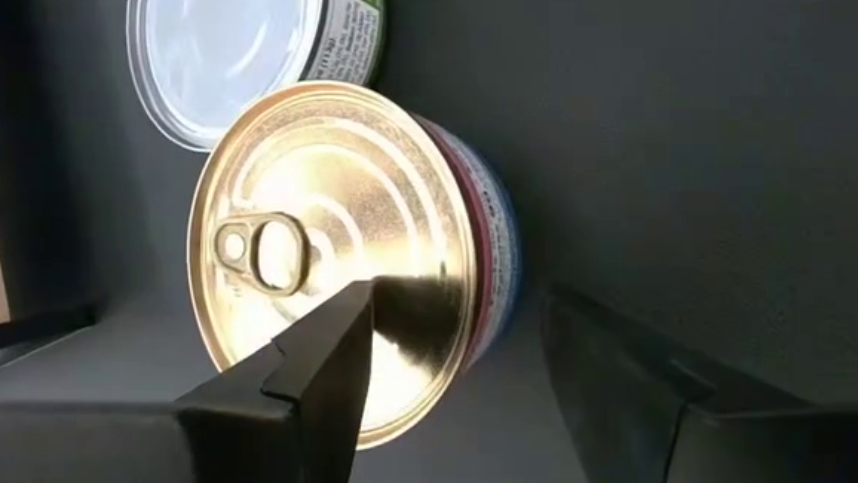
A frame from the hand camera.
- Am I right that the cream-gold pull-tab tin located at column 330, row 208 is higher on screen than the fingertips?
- Yes.
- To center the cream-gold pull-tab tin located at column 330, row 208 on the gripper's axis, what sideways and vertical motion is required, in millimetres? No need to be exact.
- The gripper should go 29 millimeters left and 21 millimeters up.
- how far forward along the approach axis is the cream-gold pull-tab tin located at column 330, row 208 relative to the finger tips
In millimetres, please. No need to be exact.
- Around 8 millimeters to go.
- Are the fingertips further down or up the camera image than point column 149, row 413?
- The fingertips are further up in the camera image.
